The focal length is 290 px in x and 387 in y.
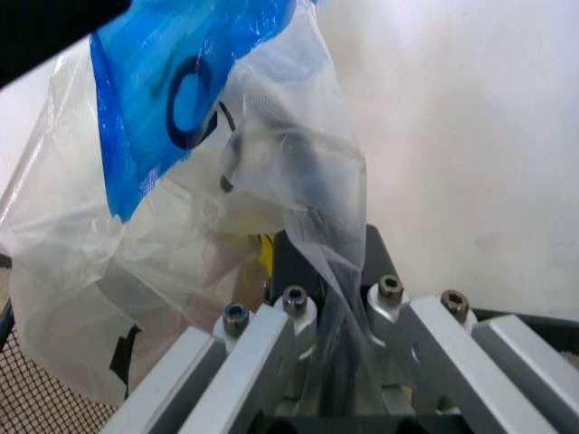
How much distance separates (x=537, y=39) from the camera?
32.3 cm

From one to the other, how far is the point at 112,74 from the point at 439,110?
375mm

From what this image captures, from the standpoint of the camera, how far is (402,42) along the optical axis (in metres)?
0.349

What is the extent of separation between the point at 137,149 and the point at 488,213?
459 mm

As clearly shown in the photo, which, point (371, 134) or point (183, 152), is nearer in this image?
point (183, 152)

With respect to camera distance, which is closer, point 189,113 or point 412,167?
point 189,113

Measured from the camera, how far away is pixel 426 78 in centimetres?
36.0

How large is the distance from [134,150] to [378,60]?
0.327m

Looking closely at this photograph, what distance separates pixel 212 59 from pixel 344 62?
0.306m

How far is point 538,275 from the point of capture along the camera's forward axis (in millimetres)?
442

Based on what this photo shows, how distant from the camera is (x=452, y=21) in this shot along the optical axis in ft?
1.085

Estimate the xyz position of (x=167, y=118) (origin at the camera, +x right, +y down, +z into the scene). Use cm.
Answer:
(-4.6, -2.9, 11.2)

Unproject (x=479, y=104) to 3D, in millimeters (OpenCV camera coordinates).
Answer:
(236, -107, 361)

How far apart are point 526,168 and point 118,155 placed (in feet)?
1.522

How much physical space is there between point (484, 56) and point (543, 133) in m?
0.109

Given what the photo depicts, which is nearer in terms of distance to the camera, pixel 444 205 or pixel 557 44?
pixel 557 44

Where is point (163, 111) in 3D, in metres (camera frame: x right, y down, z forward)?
(-0.047, -0.031, 0.111)

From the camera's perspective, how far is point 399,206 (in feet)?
1.441

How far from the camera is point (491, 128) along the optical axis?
0.369 meters

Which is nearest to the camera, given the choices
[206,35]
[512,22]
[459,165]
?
[206,35]

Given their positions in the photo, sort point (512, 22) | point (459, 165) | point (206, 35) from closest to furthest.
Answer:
1. point (206, 35)
2. point (512, 22)
3. point (459, 165)

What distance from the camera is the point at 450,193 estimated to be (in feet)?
1.363

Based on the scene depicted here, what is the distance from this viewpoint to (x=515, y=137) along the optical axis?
1.211ft
